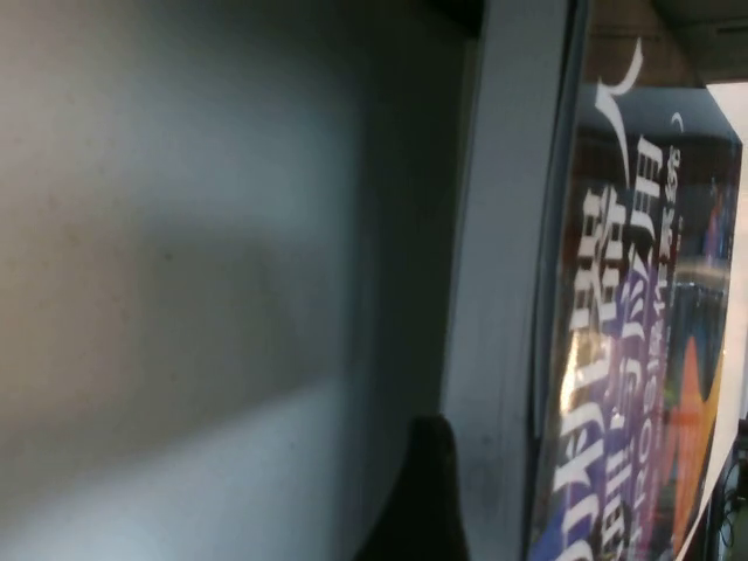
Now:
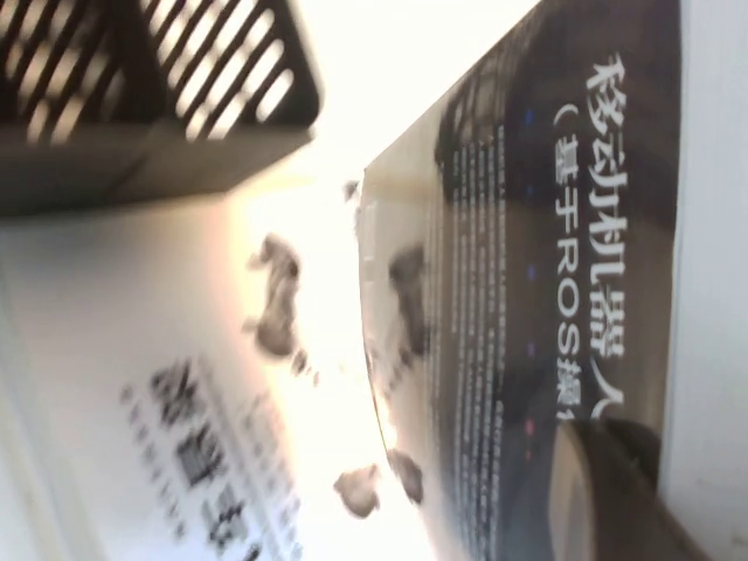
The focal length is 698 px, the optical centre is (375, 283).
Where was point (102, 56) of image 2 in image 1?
out of view
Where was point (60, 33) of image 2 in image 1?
out of view
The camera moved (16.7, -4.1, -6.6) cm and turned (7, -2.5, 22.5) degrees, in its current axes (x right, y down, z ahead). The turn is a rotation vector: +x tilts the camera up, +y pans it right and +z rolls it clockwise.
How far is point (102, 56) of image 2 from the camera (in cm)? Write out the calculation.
In image 1: out of view, so can't triangulate
Estimated depth ≈ 33.9 cm
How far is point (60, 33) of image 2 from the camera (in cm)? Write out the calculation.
In image 1: out of view, so can't triangulate
Estimated depth ≈ 32.5 cm
